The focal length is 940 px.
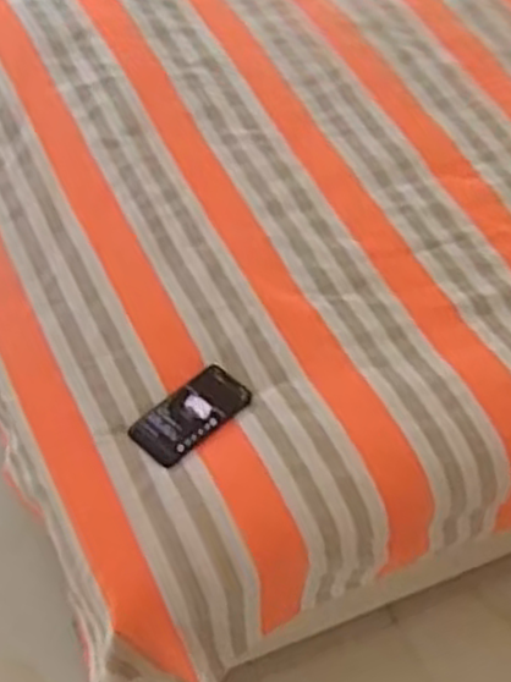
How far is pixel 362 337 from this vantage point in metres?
1.254

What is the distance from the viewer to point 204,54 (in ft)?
5.292

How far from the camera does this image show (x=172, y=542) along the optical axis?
1.042m

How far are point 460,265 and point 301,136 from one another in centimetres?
35.2

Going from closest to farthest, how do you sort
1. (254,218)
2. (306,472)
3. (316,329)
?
1. (306,472)
2. (316,329)
3. (254,218)

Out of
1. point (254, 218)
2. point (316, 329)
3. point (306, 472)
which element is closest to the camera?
point (306, 472)

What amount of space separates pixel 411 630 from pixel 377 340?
53.2cm

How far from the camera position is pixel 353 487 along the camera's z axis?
1111 millimetres

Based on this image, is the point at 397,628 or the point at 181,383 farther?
the point at 397,628

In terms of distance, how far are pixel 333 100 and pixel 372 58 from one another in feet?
0.481

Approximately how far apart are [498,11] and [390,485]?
0.906 metres

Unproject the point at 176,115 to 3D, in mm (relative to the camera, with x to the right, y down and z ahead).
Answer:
(-124, -346, 1511)

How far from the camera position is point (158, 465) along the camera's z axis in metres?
1.126

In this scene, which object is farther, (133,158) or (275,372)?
(133,158)

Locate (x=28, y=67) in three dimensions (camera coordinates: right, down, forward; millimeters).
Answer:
(-364, -431, 1553)

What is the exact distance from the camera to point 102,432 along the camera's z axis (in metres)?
1.143

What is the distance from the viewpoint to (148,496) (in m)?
1.080

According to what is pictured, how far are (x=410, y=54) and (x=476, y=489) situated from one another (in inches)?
31.61

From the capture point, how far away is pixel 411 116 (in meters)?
1.546

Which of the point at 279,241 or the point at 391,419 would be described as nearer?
the point at 391,419

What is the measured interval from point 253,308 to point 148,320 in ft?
0.464

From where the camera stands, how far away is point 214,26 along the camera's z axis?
166.5 centimetres

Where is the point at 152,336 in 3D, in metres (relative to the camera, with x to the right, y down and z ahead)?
(-0.136, -0.004, 1.239)
